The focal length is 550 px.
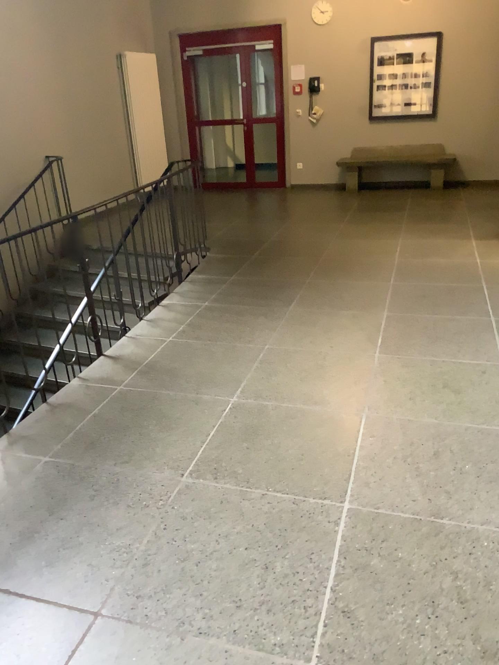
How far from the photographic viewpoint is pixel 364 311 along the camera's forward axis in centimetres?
394

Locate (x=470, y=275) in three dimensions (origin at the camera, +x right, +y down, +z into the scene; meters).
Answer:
(1.83, -0.41, 4.54)

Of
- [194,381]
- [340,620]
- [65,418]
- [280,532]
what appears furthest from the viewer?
[194,381]

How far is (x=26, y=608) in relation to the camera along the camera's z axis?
1.79 m

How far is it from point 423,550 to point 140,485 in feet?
3.75

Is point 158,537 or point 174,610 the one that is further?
point 158,537

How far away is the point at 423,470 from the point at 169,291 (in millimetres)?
2903

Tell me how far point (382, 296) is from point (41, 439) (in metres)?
2.65

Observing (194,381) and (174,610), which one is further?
(194,381)

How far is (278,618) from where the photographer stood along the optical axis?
169cm

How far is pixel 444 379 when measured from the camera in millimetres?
3000

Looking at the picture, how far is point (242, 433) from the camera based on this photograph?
264 centimetres

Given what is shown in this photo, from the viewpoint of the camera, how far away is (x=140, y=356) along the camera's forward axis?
137 inches

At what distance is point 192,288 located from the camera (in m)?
4.67

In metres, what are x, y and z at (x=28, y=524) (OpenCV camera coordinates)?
(-0.85, 0.77, 2.13)

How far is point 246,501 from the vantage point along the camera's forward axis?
86.3 inches

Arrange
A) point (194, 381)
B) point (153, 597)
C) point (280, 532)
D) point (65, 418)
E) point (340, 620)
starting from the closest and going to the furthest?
point (340, 620) → point (153, 597) → point (280, 532) → point (65, 418) → point (194, 381)

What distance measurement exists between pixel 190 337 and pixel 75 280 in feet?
2.91

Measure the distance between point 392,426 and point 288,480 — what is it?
63cm

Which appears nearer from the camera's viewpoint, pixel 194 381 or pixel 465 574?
pixel 465 574

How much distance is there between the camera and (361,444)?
8.19 feet

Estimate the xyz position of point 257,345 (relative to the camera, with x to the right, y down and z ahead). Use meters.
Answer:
(0.06, 0.13, 3.53)

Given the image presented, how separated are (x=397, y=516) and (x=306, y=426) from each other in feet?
2.32
